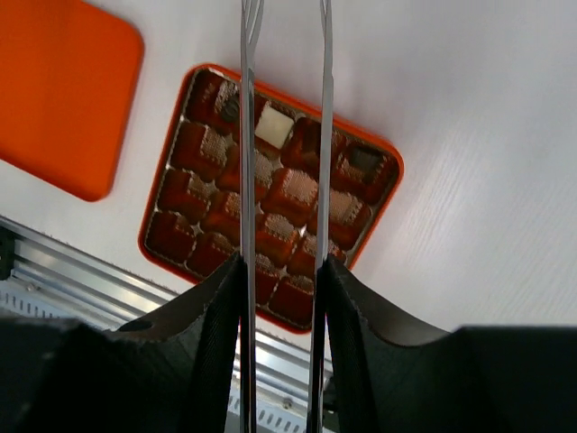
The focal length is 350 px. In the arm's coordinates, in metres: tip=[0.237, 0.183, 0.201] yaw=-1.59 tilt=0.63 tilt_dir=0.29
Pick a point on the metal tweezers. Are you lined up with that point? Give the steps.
Metal tweezers: pixel (251, 22)
Where the gripper would land if lowered straight down: (329, 182)
Gap right in the image: about -0.073 m
Gap up in the image: about 0.134 m
Image right, in the arm's axes = (cos(yaw), sin(yaw)) = (cos(-1.59), sin(-1.59)) = (-0.019, -1.000)
Image up, in the arm's axes = (-sin(yaw), cos(yaw)) = (1.000, -0.019)
Move = gap right * image right + gap up * image up = -0.073 * (-0.019, -1.000) + 0.134 * (1.000, -0.019) = (0.135, 0.070) m
Target = tip + move = (0.237, 0.183) + (0.135, 0.070) = (0.372, 0.253) m
Length of the move = sqrt(0.135^2 + 0.070^2) = 0.152 m
Lined up (within 0.02 m)? 0.152 >= 0.02, so no
